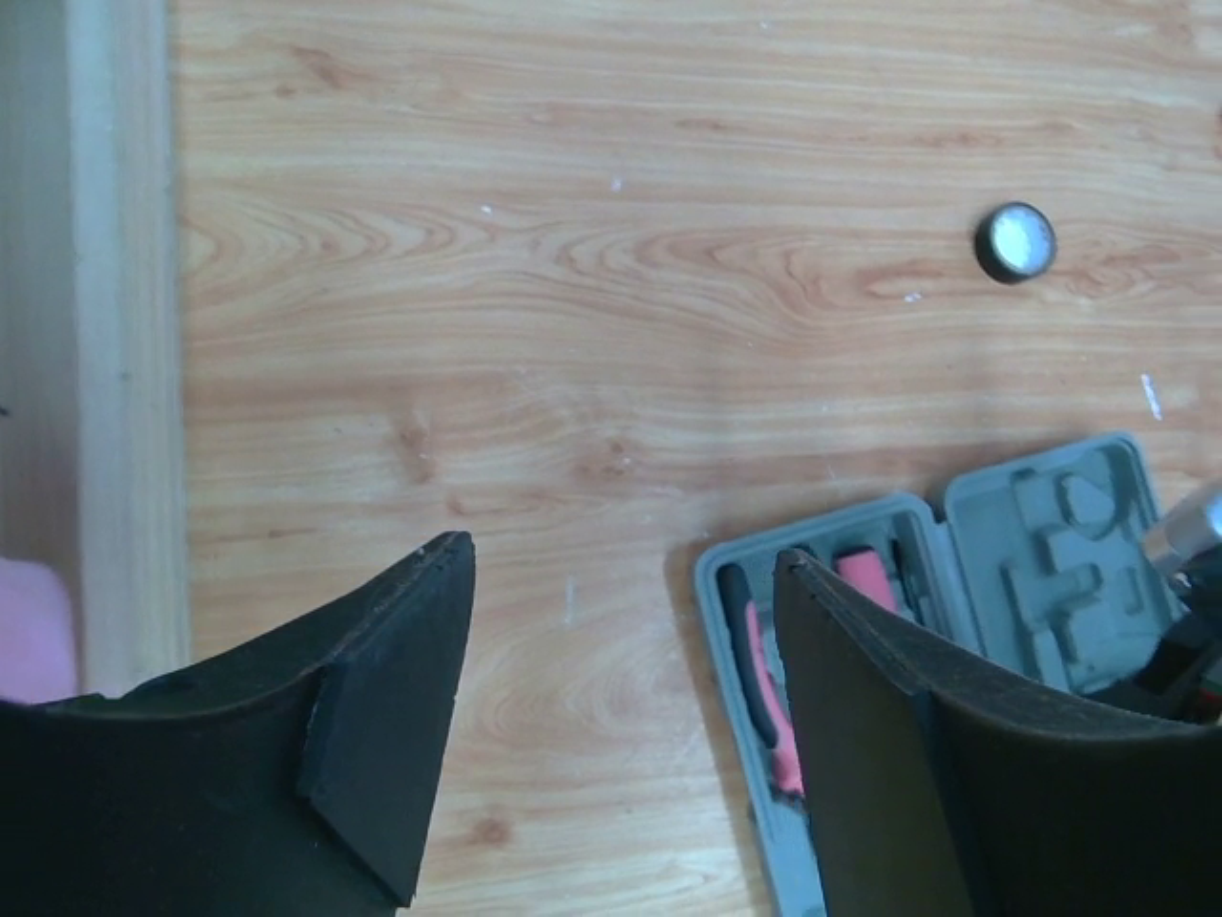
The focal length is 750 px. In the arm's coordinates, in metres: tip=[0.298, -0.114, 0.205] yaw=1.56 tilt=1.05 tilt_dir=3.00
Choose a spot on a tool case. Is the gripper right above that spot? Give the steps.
Tool case: at (1024, 568)
Going straight down, the gripper lands at: (531, 571)
Error right in the picture: about 0.252 m
Error up in the picture: about 0.008 m
Picture right, in the arm's axes = (cos(yaw), sin(yaw)) = (cos(1.56), sin(1.56)) = (0.011, 1.000)
Picture up, in the arm's axes = (-sin(yaw), cos(yaw)) = (-1.000, 0.011)
Move = error right * picture right + error up * picture up = 0.252 * (0.011, 1.000) + 0.008 * (-1.000, 0.011) = (-0.005, 0.252) m
New position = tip + move = (0.298, -0.114) + (-0.005, 0.252) = (0.293, 0.138) m
Distance to move = sqrt((-0.005)^2 + 0.252^2) = 0.252 m
Lined up (within 0.02 m)? 0.252 >= 0.02, so no
